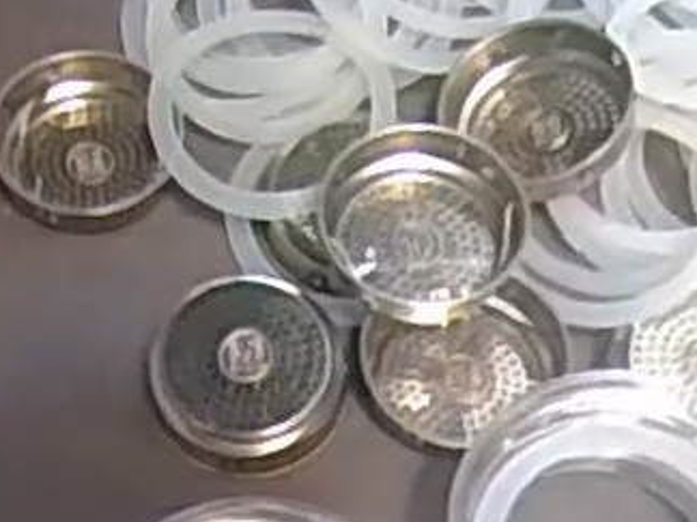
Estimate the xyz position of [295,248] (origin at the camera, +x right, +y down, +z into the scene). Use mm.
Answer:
(-12, -3, 358)

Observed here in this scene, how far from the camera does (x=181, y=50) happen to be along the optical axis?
376mm

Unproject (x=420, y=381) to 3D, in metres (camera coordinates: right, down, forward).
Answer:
(0.016, 0.027, 0.344)

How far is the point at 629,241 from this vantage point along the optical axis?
360 millimetres

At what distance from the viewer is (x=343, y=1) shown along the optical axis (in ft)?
1.231

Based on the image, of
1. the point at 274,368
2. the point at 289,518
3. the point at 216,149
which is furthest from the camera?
the point at 216,149

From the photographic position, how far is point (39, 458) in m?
0.338

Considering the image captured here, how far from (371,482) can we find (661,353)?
0.070m

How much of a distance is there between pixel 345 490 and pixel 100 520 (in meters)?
0.054

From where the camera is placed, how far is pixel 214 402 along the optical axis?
0.329 metres

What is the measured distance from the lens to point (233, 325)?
1.100 feet

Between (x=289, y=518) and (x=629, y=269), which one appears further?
(x=629, y=269)

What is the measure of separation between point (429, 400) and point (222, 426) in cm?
4.7

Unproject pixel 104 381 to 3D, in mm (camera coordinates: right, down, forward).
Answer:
(-56, 28, 348)

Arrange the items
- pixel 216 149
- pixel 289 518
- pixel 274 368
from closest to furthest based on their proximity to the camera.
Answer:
pixel 289 518 → pixel 274 368 → pixel 216 149

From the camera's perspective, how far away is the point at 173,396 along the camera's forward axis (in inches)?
12.99

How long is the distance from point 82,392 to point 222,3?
0.112 m

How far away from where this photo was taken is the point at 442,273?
0.349 m

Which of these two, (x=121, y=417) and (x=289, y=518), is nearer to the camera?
(x=289, y=518)

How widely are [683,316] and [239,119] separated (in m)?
0.115

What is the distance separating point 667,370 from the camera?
338 millimetres

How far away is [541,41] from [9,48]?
0.434 feet
